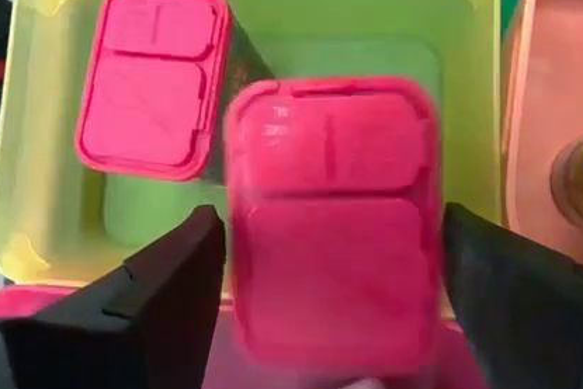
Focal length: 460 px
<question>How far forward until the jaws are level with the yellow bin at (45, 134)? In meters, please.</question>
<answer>0.087 m.</answer>
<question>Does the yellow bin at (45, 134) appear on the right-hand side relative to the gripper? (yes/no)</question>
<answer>No.</answer>
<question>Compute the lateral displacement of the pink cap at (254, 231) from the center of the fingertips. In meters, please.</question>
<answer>Left 0.017 m.</answer>
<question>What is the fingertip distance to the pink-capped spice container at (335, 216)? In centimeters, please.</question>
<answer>1.4 cm.</answer>
